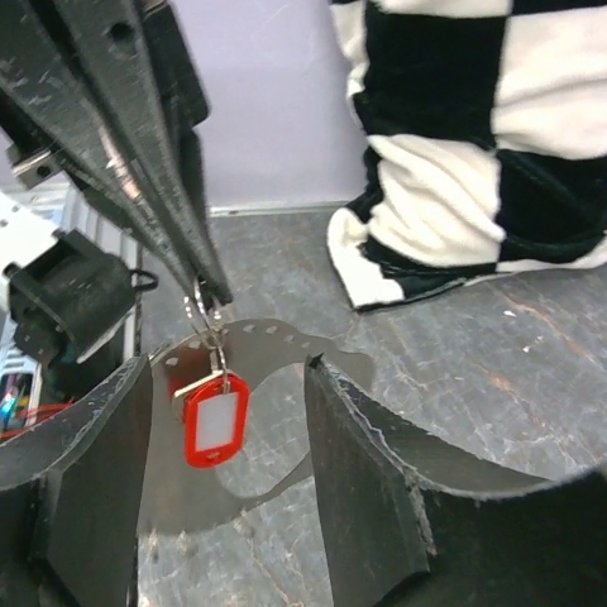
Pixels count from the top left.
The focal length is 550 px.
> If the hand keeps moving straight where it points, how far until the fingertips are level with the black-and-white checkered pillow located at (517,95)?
Approx. 33.6 centimeters
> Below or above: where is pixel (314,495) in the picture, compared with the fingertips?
Below
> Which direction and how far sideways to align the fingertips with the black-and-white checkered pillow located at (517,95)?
23.6 centimeters to the right
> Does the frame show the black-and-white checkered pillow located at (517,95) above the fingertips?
Yes
